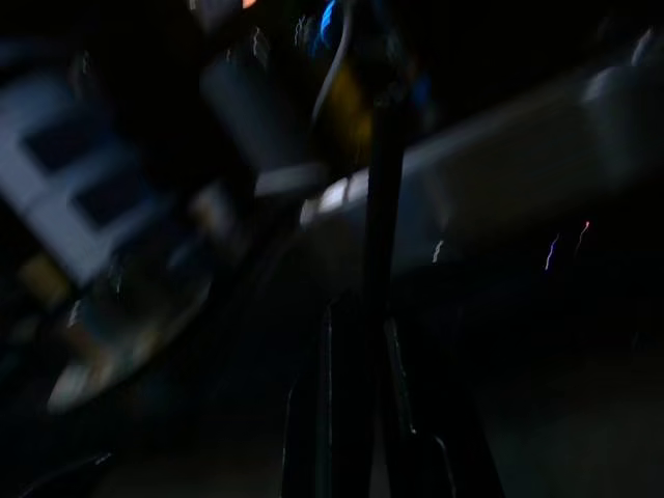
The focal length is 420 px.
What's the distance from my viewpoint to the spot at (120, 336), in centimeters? about 41.0 cm
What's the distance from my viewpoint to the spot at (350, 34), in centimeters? about 53.3 cm
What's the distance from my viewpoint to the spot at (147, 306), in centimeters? about 41.9 cm
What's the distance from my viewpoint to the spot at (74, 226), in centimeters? about 66.2 cm
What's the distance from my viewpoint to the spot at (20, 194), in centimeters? about 64.8 cm
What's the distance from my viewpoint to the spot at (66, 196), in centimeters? about 65.0 cm
